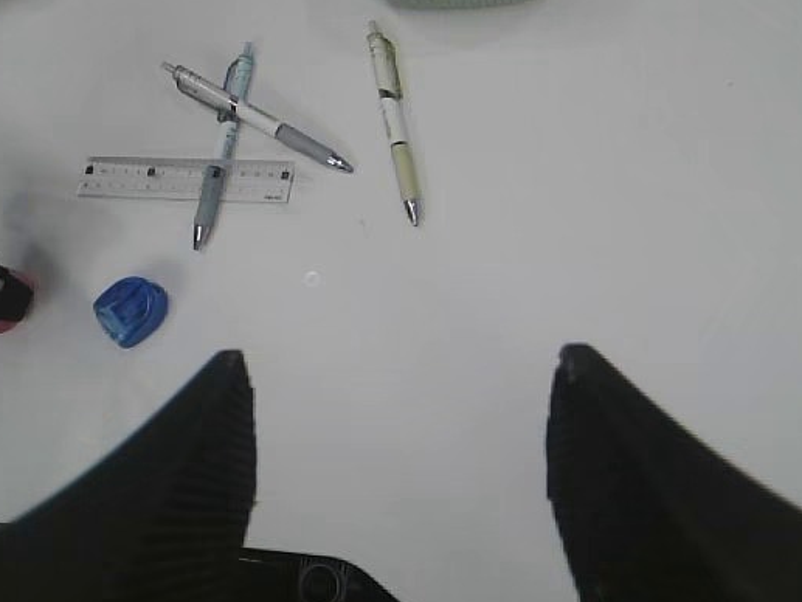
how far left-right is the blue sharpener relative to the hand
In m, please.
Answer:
left: 0.162 m
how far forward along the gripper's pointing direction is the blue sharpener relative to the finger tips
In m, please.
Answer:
0.314 m
